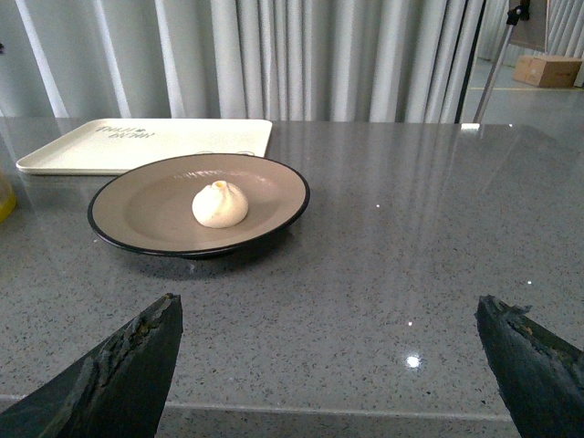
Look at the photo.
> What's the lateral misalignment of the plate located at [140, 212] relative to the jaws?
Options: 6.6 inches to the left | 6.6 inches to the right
6.6 inches to the left
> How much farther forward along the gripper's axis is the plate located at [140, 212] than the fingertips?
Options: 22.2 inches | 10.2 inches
10.2 inches
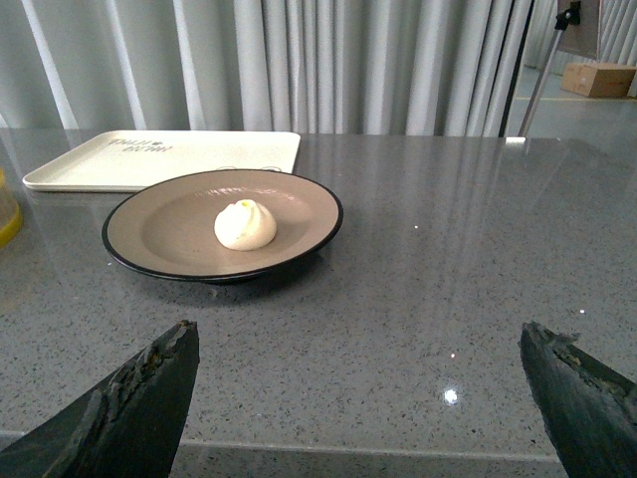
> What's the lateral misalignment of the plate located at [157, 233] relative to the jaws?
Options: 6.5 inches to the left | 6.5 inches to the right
6.5 inches to the left
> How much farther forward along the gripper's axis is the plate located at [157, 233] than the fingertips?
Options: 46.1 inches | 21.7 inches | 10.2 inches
10.2 inches
